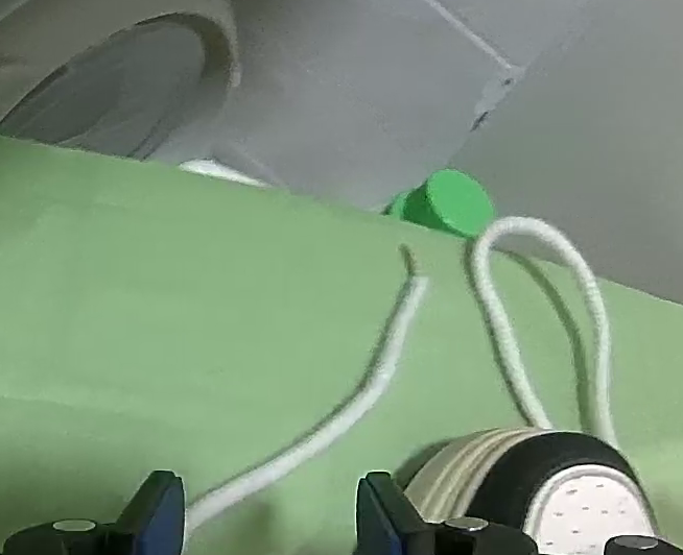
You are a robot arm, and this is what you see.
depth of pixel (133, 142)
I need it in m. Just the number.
0.466
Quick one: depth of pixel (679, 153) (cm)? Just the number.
40.5
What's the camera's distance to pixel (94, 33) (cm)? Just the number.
32.6
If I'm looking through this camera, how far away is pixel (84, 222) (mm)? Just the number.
275
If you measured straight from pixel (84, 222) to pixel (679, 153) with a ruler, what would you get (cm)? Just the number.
31.8
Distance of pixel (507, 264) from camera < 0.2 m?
nope
